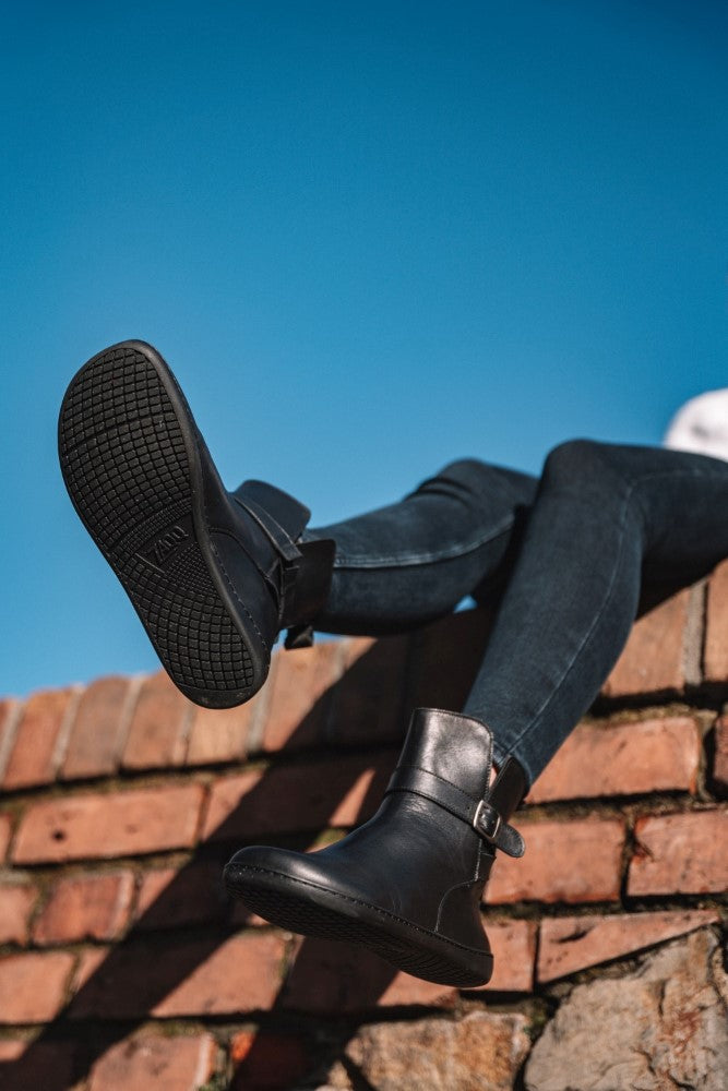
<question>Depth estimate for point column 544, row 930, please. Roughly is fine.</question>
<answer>Point column 544, row 930 sits about 1.6 m away.</answer>
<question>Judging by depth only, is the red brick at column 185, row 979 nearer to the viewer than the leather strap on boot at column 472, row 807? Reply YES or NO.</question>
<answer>NO.</answer>
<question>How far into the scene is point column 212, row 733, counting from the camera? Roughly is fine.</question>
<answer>Close to 1.9 m.</answer>
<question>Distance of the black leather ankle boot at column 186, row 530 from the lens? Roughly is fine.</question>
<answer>I'd estimate 1.4 m.</answer>
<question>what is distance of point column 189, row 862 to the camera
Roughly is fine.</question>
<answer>It's about 1.8 m away.</answer>
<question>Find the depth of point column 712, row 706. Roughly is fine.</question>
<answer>It's 1.6 m away.</answer>
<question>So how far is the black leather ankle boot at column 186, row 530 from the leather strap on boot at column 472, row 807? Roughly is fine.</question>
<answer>Just about 0.3 m.</answer>
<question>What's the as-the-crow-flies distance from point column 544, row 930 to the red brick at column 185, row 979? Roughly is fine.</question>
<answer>Close to 0.4 m.</answer>
